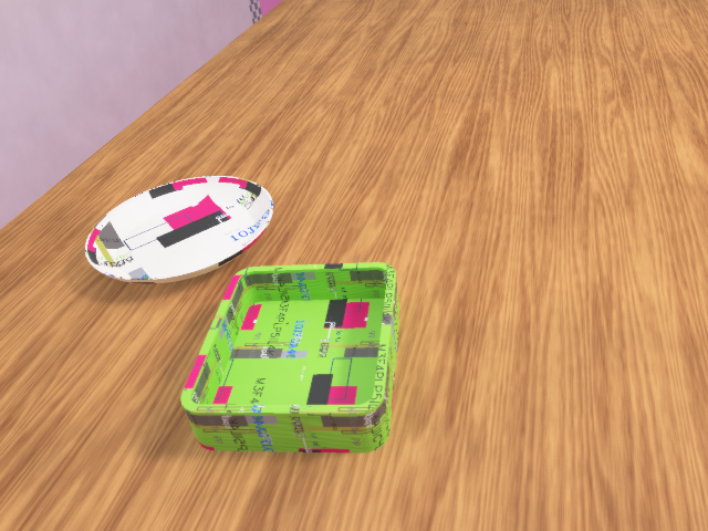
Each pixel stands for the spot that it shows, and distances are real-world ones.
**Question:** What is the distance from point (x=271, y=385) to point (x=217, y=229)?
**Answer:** 6.9 in

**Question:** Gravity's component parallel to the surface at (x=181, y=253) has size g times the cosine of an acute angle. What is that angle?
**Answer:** 90 deg

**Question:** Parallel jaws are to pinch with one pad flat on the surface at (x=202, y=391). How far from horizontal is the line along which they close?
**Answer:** 0 deg

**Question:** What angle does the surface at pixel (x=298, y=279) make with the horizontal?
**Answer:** 90 deg

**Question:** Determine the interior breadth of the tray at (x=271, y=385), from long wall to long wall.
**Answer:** 3.5 in

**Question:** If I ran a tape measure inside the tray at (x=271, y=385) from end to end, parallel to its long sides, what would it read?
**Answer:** 4.1 in

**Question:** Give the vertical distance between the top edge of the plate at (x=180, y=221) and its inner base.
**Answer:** 0.6 in

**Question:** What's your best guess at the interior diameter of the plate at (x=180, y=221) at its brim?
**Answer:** 5.3 in

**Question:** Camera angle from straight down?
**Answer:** 54 deg

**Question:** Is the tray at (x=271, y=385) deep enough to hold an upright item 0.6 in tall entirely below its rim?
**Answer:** yes

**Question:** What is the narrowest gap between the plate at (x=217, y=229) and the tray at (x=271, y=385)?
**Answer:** 1.3 in

